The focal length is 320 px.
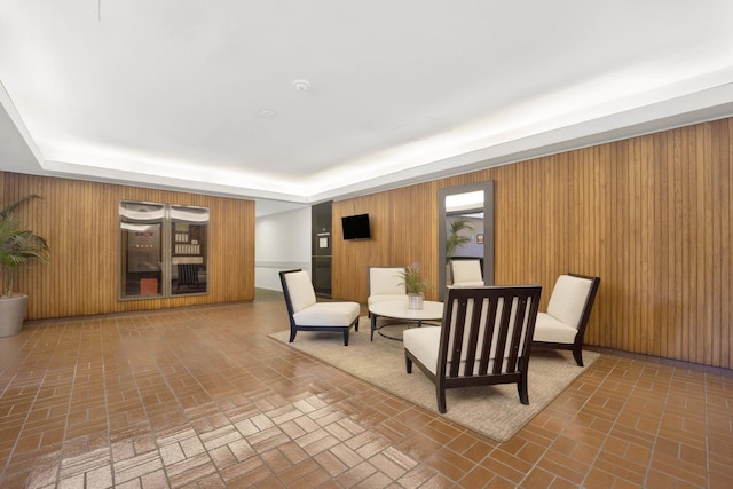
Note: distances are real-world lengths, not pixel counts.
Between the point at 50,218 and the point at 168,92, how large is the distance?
399 cm

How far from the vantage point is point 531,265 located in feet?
14.8

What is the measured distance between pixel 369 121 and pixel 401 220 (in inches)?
99.2

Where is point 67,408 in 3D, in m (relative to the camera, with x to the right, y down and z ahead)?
(-2.30, 1.26, 2.44)

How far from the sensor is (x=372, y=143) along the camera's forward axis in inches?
203

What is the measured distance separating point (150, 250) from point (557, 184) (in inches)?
285

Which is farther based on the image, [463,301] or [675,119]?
[675,119]

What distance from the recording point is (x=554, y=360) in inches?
138

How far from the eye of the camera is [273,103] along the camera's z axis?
3713 millimetres

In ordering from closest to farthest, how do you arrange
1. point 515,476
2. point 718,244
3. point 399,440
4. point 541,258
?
1. point 515,476
2. point 399,440
3. point 718,244
4. point 541,258

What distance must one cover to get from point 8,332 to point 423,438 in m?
5.95

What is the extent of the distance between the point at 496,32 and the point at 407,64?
0.79 metres

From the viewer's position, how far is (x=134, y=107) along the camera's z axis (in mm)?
3734

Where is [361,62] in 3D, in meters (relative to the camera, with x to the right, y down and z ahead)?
(-0.05, -1.67, 2.93)

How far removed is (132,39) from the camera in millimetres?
2561

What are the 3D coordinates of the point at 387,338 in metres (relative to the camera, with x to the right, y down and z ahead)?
(0.29, 1.30, 4.39)

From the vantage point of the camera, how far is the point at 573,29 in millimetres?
2475

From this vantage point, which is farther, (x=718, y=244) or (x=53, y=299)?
(x=53, y=299)

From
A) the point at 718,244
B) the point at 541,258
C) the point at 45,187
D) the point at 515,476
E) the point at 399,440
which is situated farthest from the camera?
the point at 45,187

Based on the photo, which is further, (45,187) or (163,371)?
(45,187)

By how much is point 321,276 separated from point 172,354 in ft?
16.3

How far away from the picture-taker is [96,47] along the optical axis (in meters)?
2.65

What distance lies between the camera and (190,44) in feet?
8.60
